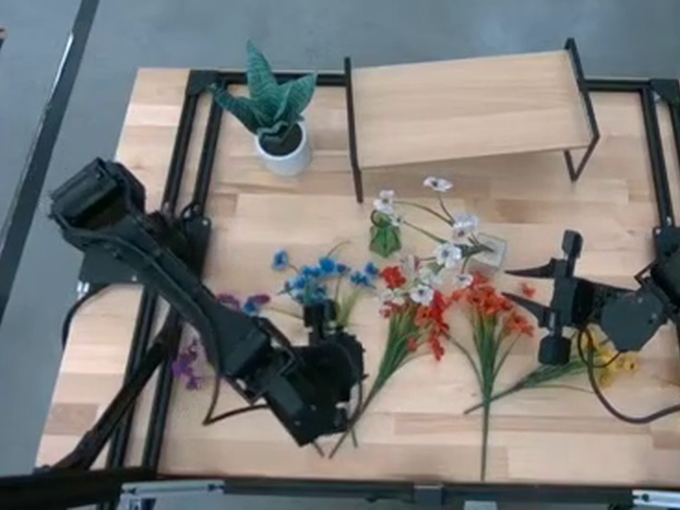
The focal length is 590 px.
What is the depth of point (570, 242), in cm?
80.9
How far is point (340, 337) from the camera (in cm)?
77.7
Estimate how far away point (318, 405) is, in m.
0.696
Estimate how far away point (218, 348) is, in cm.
67.6
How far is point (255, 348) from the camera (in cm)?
69.0
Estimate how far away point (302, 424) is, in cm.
68.7
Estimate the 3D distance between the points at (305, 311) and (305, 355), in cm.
9.1
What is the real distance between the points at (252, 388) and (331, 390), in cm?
15.0
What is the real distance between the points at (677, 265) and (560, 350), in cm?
18.9
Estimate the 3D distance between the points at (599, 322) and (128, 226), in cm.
58.7
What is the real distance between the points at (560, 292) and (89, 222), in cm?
57.4
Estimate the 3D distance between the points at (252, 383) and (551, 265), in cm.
41.6
